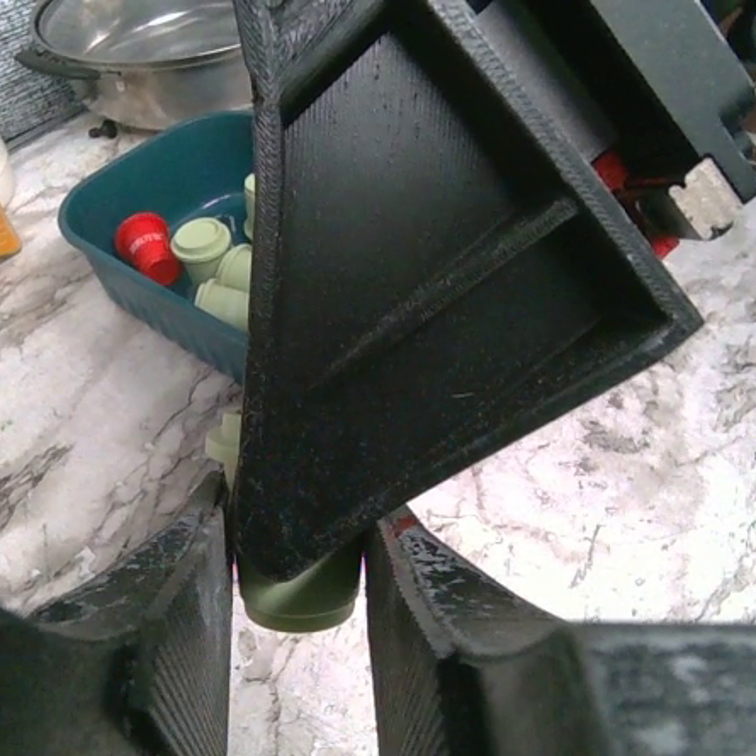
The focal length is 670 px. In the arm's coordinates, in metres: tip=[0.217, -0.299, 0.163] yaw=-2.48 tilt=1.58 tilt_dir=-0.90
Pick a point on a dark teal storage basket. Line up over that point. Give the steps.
Dark teal storage basket: at (135, 204)
Spot straight below the gripper: (334, 703)
Offset right in the picture ≈ -0.127 m
Offset up in the picture ≈ 0.313 m
Picture right, in the arm's axes = (cos(yaw), sin(yaw)) = (cos(-2.48), sin(-2.48)) = (-0.789, -0.614)
Picture up, in the arm's axes = (-sin(yaw), cos(yaw)) = (0.614, -0.789)
Move = offset right · picture right + offset up · picture up = -0.127 · (-0.789, -0.614) + 0.313 · (0.614, -0.789) = (0.292, -0.169) m
New position = tip + move = (0.217, -0.299) + (0.292, -0.169) = (0.509, -0.468) m
Distance to move = √(0.292² + (-0.169)²) = 0.337 m
Lined up already (within 0.02 m)? 0.337 ≥ 0.02, so no
